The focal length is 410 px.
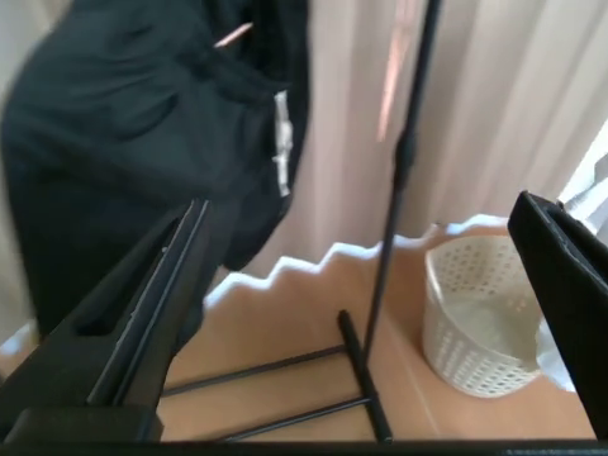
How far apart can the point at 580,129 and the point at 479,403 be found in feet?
3.004

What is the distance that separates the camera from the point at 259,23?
1.666ft

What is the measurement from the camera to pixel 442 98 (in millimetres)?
1077

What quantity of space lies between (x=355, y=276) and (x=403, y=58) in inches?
29.34

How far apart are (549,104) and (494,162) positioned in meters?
0.229

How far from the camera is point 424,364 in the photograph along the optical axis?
1.228m

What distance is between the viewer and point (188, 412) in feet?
3.769

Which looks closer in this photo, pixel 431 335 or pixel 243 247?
pixel 243 247

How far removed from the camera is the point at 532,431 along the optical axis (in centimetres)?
108.9

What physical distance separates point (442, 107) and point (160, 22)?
0.900 meters

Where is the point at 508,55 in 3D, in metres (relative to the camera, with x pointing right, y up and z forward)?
(0.517, 0.439, 1.018)

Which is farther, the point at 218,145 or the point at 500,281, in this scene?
the point at 500,281

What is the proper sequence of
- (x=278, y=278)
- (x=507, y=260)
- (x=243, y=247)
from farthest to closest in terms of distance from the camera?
(x=278, y=278) > (x=507, y=260) > (x=243, y=247)

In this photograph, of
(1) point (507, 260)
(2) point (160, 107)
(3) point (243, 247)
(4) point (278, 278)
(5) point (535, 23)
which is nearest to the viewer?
(2) point (160, 107)

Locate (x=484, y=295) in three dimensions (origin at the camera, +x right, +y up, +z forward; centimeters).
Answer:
(57.9, -21.7, 130.0)

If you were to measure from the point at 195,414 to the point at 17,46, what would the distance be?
935mm

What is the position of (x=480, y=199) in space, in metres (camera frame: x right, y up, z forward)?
(0.630, 0.103, 1.447)

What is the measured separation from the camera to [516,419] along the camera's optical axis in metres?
1.116

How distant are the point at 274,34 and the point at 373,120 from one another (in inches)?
23.57

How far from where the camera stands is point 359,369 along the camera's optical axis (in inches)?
47.07

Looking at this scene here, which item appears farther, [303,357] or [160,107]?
[303,357]

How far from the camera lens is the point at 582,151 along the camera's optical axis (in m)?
1.358

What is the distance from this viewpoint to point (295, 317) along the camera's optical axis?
52.59 inches
